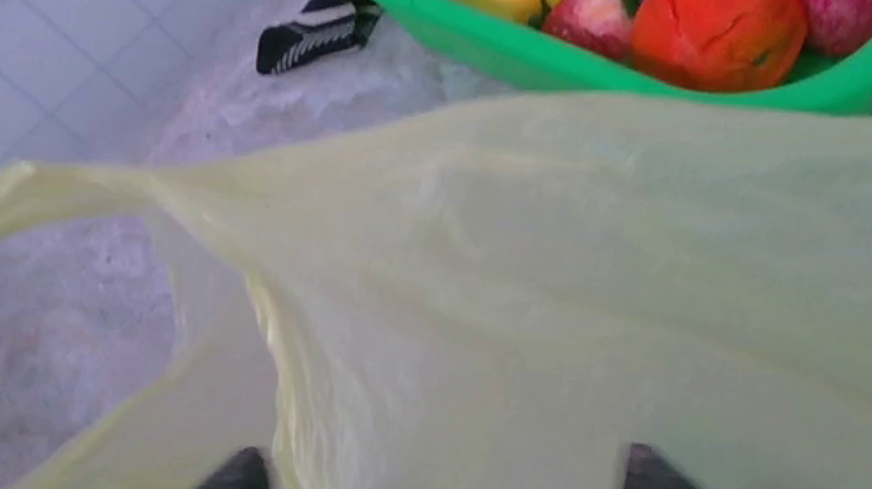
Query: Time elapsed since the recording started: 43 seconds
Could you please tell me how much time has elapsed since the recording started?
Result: 43 seconds have elapsed since the recording started.
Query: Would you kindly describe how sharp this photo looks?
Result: The photo looks rather soft and blurry, with little fine detail.
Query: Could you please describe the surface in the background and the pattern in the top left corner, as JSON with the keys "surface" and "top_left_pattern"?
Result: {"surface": "mottled greyish-purple", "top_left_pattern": "pale tile-like squares with grid lines"}
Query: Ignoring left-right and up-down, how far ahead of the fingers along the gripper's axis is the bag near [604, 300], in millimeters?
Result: 158 mm.
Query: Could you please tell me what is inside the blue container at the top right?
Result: The container at the top right is actually green, and it holds colourful round items that look like fruit.
